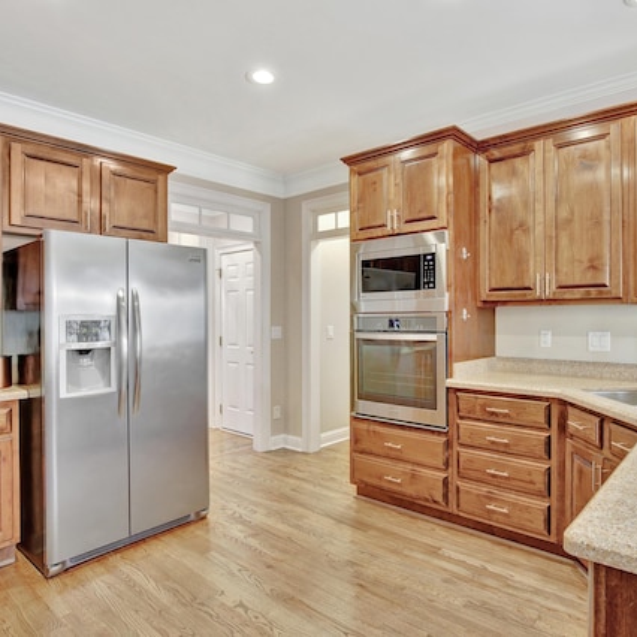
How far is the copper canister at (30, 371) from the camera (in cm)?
265.0
